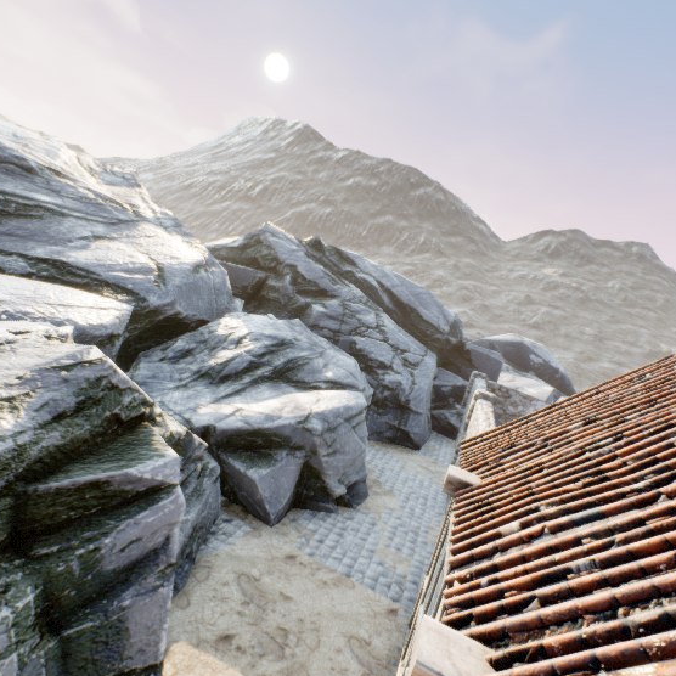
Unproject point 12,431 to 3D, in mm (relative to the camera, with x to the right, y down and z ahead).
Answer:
(-2776, 792, 3472)

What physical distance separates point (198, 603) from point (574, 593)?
17.9ft

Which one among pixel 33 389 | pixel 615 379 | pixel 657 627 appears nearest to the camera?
pixel 657 627

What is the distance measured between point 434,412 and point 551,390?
8.07 metres

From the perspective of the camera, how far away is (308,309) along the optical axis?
16716mm

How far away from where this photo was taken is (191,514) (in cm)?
648

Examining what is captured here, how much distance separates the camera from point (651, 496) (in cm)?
292

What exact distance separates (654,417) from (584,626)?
9.78 feet

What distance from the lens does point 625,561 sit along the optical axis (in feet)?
8.12

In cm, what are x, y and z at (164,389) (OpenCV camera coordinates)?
(-410, 122, 947)

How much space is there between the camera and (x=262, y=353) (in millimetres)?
11207

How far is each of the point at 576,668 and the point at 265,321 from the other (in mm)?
12105

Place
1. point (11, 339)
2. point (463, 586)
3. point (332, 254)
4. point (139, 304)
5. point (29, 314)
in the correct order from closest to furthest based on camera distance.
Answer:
1. point (463, 586)
2. point (11, 339)
3. point (29, 314)
4. point (139, 304)
5. point (332, 254)

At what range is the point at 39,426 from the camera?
3.75 metres

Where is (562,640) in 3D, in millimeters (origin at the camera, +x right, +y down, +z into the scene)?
(1250, 1677, 2150)

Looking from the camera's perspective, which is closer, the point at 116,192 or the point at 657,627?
the point at 657,627

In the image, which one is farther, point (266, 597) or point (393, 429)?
point (393, 429)

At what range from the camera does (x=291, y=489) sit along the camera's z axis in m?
8.41

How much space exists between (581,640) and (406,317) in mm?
18667

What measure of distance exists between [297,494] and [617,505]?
709cm

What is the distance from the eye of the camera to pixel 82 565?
3.79 meters

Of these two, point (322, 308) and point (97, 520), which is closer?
point (97, 520)

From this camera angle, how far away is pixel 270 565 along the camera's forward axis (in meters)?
7.02
